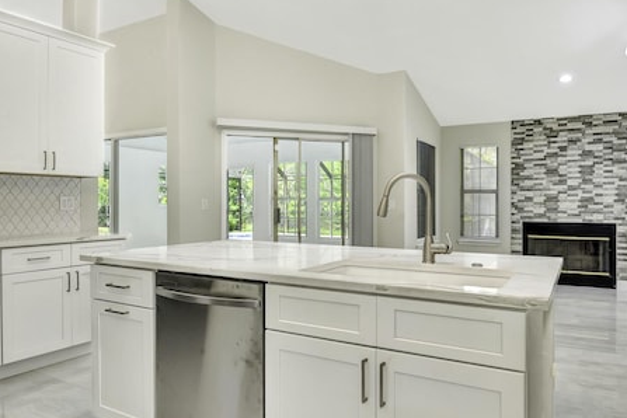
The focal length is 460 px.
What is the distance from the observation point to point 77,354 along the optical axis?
370 cm

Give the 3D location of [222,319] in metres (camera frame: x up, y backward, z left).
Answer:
(-0.44, -1.86, 0.36)

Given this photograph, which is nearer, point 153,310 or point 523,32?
point 153,310

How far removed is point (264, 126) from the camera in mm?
5549

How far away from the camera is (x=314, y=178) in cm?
626

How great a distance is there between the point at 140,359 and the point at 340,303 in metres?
1.11

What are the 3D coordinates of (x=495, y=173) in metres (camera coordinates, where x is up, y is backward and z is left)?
(0.55, -7.10, -2.86)

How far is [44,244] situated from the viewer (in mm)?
3384

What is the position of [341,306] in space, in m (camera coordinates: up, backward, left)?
(-0.33, -1.56, -0.10)

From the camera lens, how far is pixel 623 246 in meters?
6.14

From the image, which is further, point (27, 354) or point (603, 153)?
point (603, 153)

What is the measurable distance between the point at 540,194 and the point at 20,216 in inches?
253

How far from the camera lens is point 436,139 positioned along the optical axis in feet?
23.8

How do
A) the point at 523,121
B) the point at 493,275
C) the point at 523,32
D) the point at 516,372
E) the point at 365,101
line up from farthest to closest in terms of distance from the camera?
the point at 523,121
the point at 365,101
the point at 523,32
the point at 493,275
the point at 516,372

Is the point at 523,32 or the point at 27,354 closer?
the point at 27,354

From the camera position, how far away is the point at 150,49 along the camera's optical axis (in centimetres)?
547

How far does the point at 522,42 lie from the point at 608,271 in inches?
139

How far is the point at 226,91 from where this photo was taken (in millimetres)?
5544

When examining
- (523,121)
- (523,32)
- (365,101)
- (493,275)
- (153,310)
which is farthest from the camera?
(523,121)

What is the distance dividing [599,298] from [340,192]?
3570mm

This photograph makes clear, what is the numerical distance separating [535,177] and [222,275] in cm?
624

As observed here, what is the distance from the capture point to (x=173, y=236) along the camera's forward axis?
4.95m

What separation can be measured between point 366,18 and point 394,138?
146cm
